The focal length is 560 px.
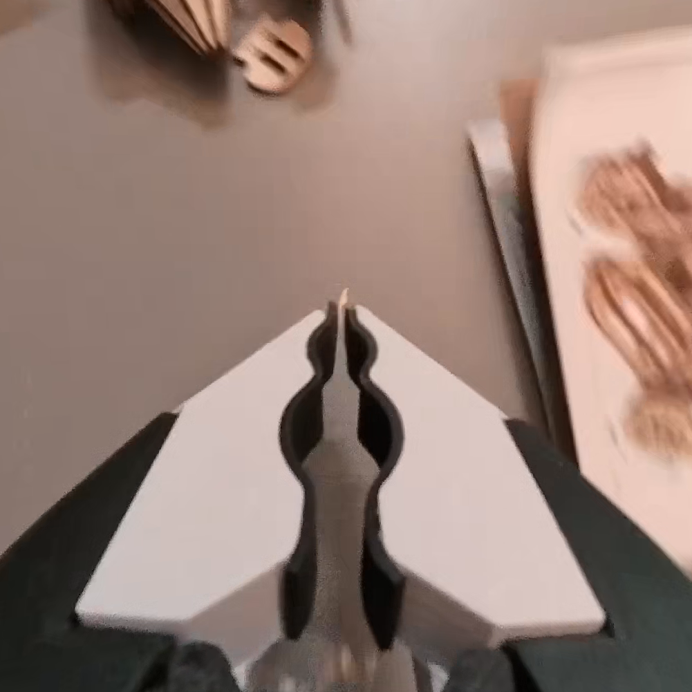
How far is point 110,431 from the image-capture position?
193mm

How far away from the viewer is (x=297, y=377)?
0.104 meters

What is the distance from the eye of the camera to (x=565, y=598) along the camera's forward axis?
0.066 metres

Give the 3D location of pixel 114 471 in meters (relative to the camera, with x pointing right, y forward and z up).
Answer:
(-0.035, 0.083, -0.019)

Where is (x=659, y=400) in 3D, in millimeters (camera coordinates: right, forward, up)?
(96, 170, -17)

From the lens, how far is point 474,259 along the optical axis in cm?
20.0

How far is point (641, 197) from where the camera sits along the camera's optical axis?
17.0 centimetres

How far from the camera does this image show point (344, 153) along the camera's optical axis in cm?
20.3

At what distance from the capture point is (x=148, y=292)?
198 millimetres

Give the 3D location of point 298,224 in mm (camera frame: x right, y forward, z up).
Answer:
(-17, 200, 43)

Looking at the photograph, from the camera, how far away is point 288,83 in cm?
20.3

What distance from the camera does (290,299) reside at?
19.8 centimetres
